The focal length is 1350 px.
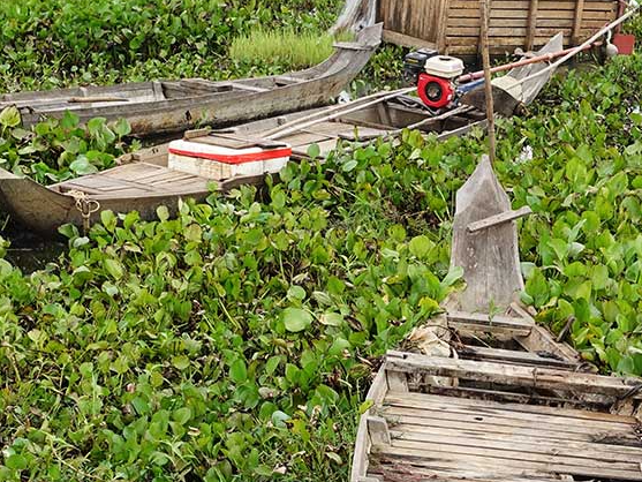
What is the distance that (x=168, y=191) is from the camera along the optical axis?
27.7ft

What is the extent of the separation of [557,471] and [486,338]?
4.57 feet

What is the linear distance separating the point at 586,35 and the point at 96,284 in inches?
337

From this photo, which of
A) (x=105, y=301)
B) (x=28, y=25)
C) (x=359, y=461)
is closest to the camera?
(x=359, y=461)

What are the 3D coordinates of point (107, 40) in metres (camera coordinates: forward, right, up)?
(13.49, -2.09, 1.97)

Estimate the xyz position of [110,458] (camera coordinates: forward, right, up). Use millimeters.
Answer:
(5448, -834, -865)

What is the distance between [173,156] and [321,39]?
5.15 meters

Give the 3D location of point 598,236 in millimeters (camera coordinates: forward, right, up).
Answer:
(7140, 1493, 22)

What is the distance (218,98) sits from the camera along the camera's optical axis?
10.5m

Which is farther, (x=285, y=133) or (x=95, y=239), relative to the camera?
(x=285, y=133)

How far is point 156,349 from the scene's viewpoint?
635 centimetres

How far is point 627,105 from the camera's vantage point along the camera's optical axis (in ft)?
42.4

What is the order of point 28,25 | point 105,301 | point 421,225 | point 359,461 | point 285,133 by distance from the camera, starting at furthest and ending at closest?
point 28,25
point 285,133
point 421,225
point 105,301
point 359,461

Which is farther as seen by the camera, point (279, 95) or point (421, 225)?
point (279, 95)

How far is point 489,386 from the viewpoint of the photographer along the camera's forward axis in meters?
5.57

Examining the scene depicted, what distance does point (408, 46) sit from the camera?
554 inches

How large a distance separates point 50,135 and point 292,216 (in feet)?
6.66

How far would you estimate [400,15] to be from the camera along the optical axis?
1414cm

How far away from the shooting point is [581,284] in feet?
20.5

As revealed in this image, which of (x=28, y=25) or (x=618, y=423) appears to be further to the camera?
(x=28, y=25)

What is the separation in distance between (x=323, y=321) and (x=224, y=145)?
3.30 meters

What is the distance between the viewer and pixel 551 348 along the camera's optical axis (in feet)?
19.4

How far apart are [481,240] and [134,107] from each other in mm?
4079
